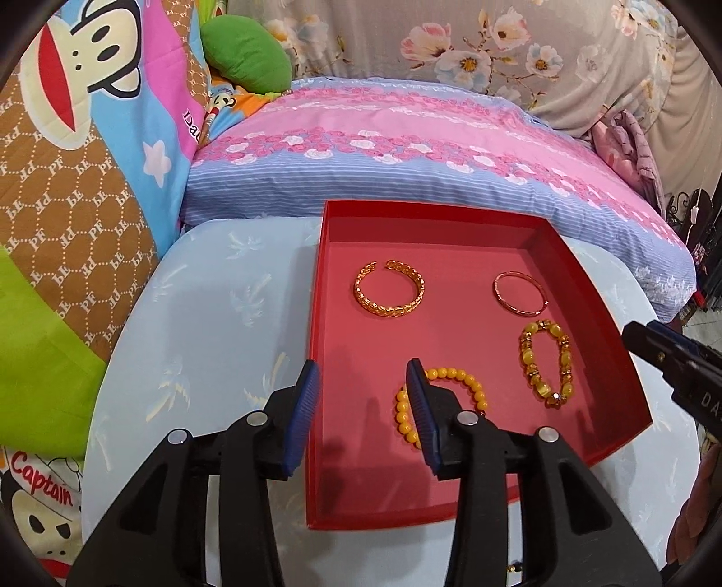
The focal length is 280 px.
Quick one: depth of the pale blue table at (203, 294)?
Answer:
roughly 222 millimeters
What distance is the open gold cuff at (390, 289) from the camera at?
Answer:
roughly 233 millimeters
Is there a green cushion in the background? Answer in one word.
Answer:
Yes
I want to know how far the spot at (465, 152) is from the camera.
Answer:
roughly 388 millimeters
79 millimeters: is the red tray at (315, 316) farther than that from the camera? Answer yes or no.
Answer:
yes
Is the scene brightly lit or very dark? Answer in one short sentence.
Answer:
The scene is brightly lit.
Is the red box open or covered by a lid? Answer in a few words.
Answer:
Open, with no lid on
